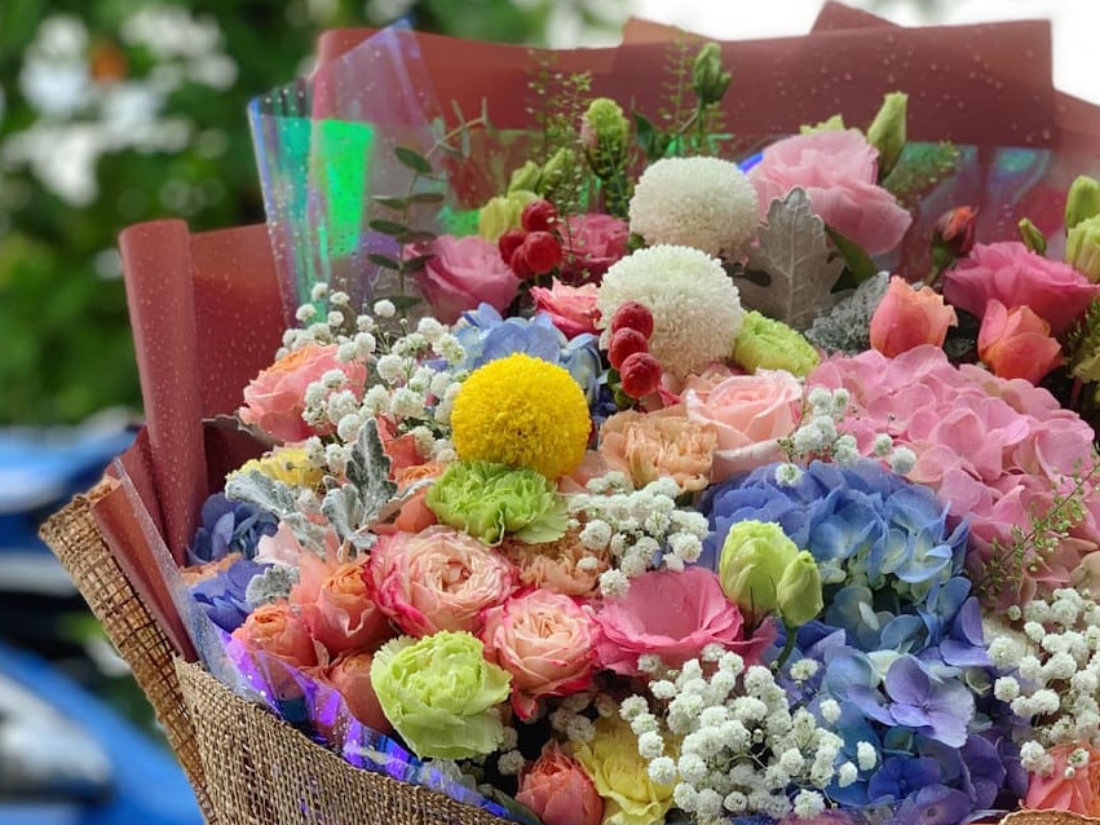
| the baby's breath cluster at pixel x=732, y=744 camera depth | 1.80m. |
